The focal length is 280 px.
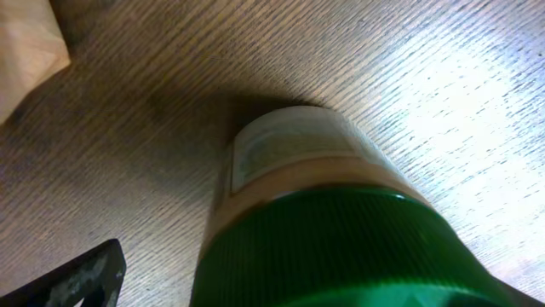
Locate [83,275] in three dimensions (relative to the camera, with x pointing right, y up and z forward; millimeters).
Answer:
(-48, -31, 70)

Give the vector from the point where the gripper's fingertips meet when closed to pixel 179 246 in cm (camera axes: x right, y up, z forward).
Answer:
(-4.7, -1.4, 4.8)

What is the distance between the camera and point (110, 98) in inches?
4.23

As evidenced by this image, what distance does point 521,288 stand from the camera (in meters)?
0.17

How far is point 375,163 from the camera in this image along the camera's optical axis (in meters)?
0.07

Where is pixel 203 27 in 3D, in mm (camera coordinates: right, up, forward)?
(-24, 44, 98)

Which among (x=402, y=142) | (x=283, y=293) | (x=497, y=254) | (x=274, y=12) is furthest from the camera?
(x=497, y=254)

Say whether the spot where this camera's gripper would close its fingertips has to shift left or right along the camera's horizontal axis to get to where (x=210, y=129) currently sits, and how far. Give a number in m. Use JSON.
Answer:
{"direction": "left", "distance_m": 0.024}

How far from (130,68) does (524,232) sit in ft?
0.69

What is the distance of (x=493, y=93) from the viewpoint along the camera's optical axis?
113mm

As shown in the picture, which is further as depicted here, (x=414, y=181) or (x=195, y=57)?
(x=414, y=181)

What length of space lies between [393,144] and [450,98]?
0.094ft

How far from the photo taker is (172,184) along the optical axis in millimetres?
126

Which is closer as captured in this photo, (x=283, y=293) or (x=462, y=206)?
(x=283, y=293)

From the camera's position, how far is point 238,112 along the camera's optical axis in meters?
0.11

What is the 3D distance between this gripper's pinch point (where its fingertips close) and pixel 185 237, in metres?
0.06

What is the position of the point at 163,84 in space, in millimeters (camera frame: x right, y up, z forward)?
(-41, 26, 106)

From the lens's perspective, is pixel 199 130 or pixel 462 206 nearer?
pixel 199 130

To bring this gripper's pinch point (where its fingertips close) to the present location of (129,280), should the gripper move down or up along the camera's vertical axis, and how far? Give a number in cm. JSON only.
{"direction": "down", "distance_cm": 3.6}

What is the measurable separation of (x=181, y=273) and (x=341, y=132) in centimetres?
12.1

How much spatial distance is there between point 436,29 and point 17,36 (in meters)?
0.14

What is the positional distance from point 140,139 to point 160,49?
0.04m

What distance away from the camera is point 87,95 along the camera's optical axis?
10.6 centimetres

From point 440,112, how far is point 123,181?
0.464ft

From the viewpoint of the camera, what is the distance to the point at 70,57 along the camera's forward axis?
10.0 centimetres

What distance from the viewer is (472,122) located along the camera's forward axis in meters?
0.12

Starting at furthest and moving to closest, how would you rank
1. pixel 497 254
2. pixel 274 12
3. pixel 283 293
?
pixel 497 254 → pixel 274 12 → pixel 283 293
